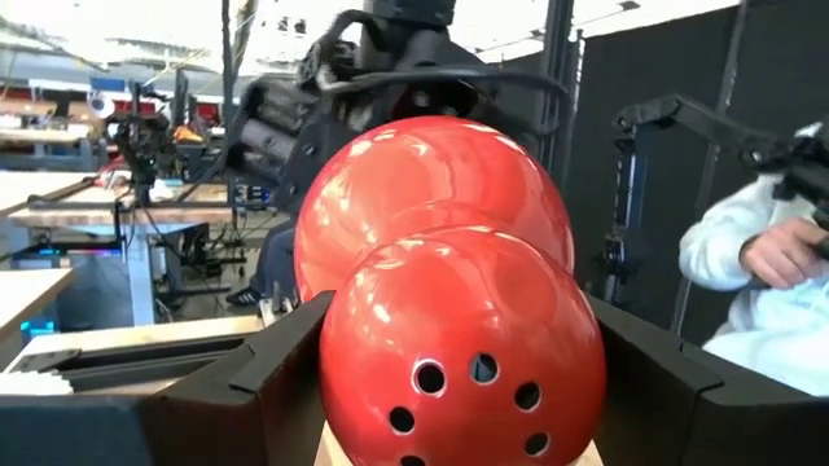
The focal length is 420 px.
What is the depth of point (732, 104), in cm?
189.3
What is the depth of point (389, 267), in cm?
7.7
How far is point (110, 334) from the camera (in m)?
0.63
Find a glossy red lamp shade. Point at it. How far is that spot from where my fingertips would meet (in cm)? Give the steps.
Where the fingertips would meet: at (456, 309), depth: about 11.0 cm
Glossy red lamp shade: at (461, 351), depth: about 6.6 cm
Ahead = object depth - fingertip depth = 6.6 - 11.0 = -4.4 cm
Right of the fingertips: about -0.3 cm
Down from the fingertips: about -0.1 cm
Total distance = sqrt(ahead^2 + right^2 + down^2) = sqrt((-4.4)^2 + (-0.3)^2 + (-0.1)^2) = 4.4 cm
